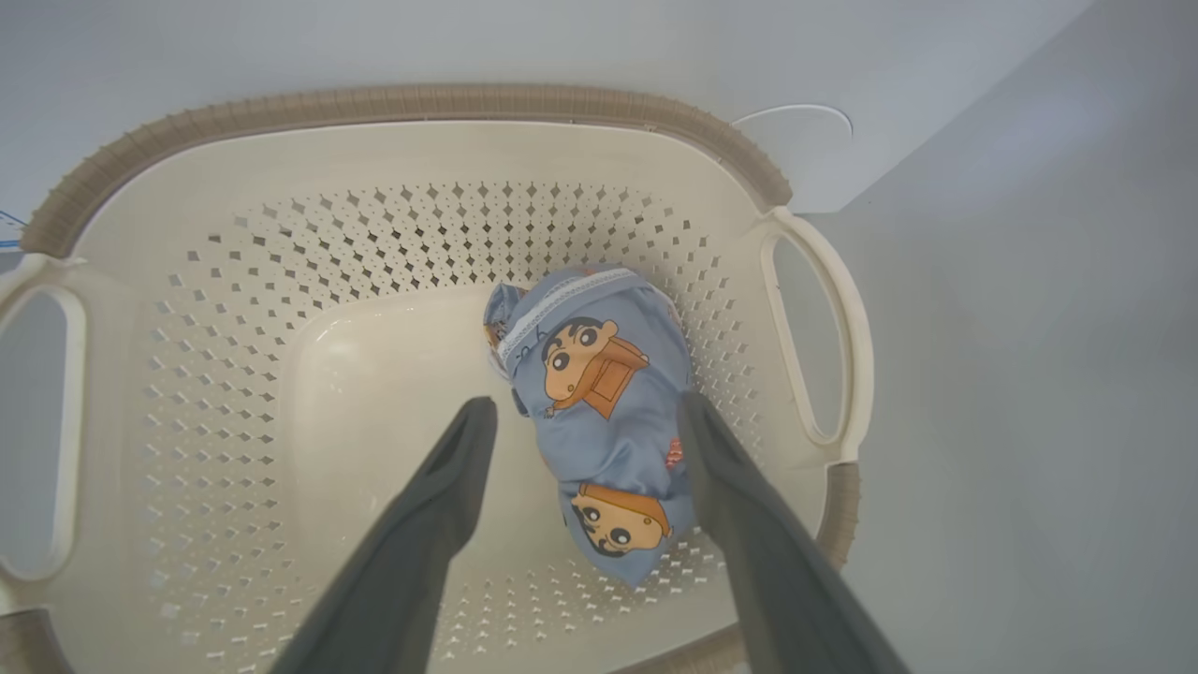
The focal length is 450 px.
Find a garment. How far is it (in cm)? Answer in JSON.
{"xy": [600, 420], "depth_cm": 21.0}
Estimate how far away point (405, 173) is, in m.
0.215
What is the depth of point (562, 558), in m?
0.248
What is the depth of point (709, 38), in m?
0.179
